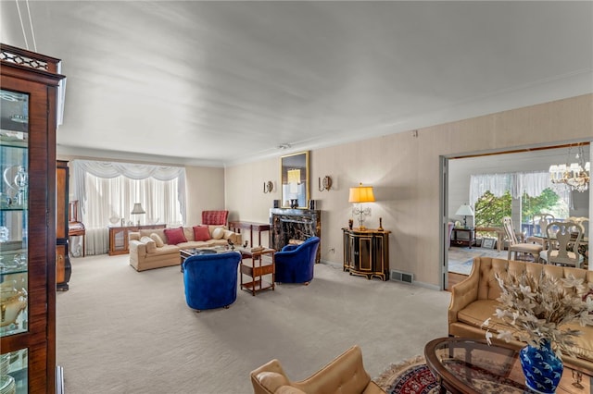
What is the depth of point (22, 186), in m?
1.425
